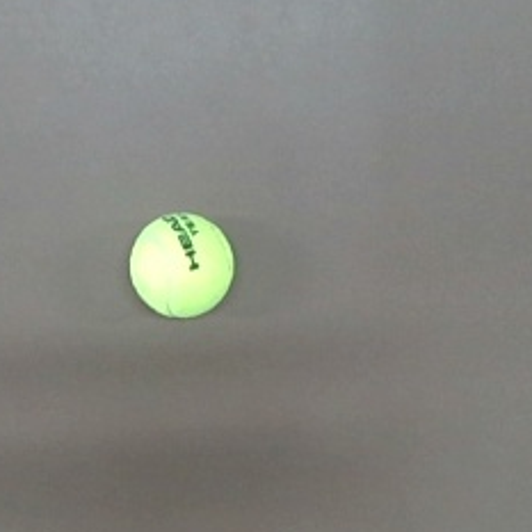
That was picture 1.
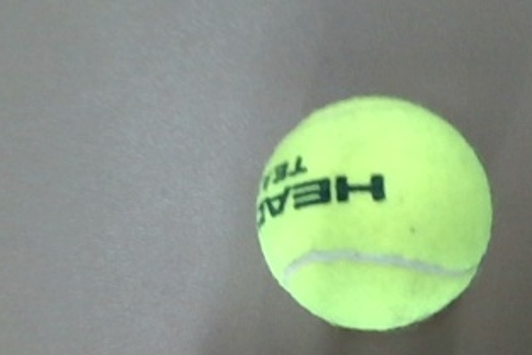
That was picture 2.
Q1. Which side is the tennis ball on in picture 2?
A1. Right

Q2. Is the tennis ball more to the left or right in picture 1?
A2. Left

